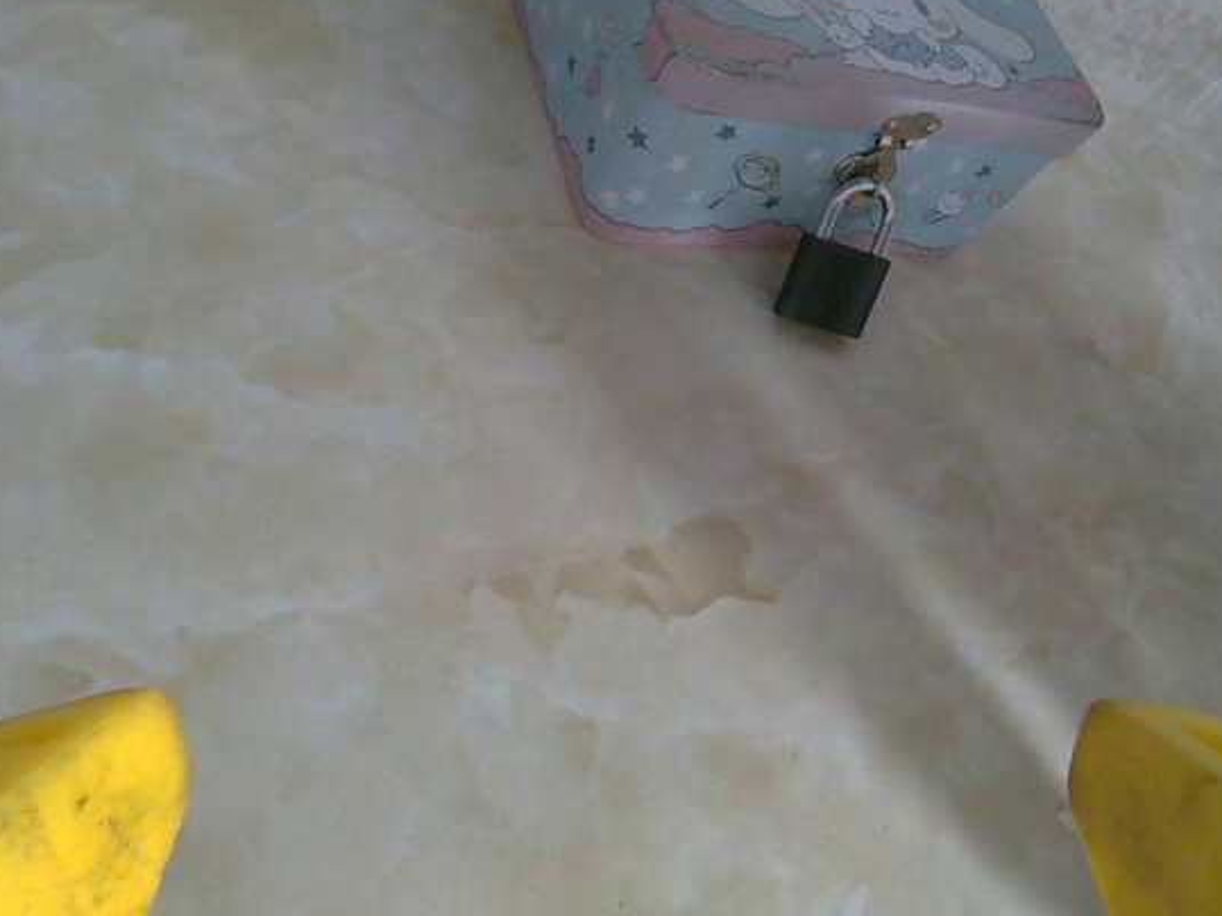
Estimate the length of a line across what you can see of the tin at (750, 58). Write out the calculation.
Actual size ~ 18.9 cm
Opposite edges: (533, 58), (1073, 58)
Size in pixels = 1073 - 533 = 540 px
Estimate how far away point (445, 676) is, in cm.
20.3
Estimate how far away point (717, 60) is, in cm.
23.0
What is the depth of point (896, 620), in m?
0.26
